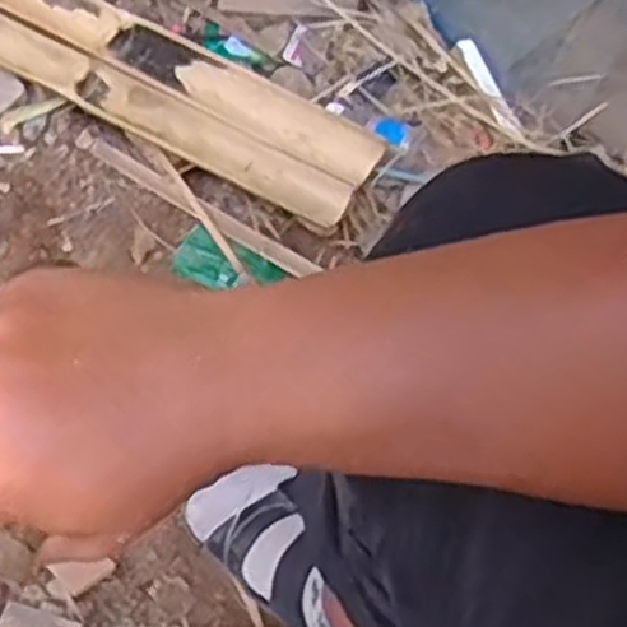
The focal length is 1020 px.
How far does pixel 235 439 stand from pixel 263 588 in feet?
1.559

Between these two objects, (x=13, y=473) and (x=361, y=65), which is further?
(x=361, y=65)

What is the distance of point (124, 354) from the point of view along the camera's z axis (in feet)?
1.076

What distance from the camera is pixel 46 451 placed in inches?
12.37

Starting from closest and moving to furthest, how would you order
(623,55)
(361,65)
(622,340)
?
(622,340) < (623,55) < (361,65)

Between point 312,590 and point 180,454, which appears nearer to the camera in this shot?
point 180,454

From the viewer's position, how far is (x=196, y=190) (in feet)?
3.152

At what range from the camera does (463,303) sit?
1.079 ft

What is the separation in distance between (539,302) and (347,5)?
2.486ft

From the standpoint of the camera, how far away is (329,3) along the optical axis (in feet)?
3.324

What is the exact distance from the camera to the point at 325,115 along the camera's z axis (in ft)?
3.097

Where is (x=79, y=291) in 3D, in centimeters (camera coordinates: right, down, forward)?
(-8.0, -0.8, 34.4)

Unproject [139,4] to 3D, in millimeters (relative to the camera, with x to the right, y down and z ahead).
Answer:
(-183, -326, 1044)

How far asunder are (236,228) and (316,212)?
78mm

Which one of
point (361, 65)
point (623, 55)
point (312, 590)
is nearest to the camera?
point (312, 590)

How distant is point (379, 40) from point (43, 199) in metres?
0.367

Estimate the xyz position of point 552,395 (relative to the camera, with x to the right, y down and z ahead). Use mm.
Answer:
(71, 24, 317)

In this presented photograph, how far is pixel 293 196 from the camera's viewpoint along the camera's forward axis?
3.031 ft

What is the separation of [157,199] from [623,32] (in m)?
0.438

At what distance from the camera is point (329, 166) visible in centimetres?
93.3

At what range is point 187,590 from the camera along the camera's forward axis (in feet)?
2.644

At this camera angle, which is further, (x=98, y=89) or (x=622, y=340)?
(x=98, y=89)

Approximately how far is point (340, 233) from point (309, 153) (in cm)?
8.1
